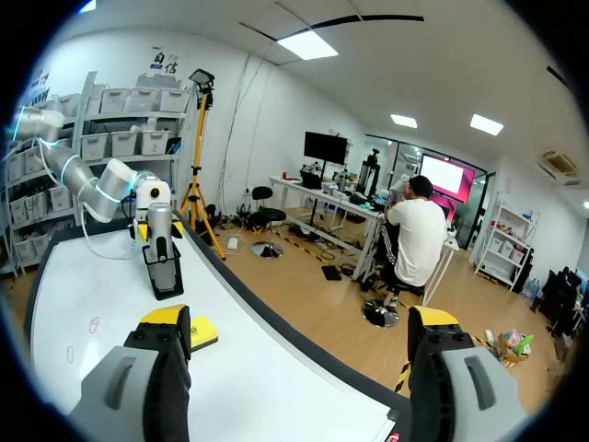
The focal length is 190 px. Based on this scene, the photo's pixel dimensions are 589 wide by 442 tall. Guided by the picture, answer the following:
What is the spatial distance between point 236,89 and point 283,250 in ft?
7.76

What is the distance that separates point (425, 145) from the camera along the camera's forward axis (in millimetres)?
4298

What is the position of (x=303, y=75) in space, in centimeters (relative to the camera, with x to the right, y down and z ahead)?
(7.6, -279.1, 281.6)

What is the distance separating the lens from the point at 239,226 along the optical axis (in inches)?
105.15

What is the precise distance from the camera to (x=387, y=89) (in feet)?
8.37

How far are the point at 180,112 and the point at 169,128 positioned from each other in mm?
275

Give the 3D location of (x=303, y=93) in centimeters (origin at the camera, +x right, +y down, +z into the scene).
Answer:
(7.8, -252.4, 309.9)

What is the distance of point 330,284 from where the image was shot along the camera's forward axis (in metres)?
1.84

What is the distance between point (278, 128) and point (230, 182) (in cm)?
126.1

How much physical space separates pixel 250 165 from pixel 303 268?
185.4 centimetres

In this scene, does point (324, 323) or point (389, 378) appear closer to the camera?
point (389, 378)

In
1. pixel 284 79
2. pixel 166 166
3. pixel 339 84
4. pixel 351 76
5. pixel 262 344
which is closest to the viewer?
pixel 262 344

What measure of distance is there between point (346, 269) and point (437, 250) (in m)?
1.17

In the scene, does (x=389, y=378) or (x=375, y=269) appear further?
(x=375, y=269)

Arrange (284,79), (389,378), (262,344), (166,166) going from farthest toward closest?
(284,79), (166,166), (389,378), (262,344)

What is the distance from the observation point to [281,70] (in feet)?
8.34

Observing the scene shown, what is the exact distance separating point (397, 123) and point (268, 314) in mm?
5373

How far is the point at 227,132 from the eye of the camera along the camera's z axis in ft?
7.86

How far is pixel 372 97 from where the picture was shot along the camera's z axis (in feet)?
10.11

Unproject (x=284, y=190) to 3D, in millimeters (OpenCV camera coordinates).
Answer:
(-208, -512, 2785)

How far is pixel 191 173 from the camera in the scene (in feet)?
7.16

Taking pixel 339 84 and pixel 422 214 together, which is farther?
pixel 339 84

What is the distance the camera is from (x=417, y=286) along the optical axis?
1.22 metres
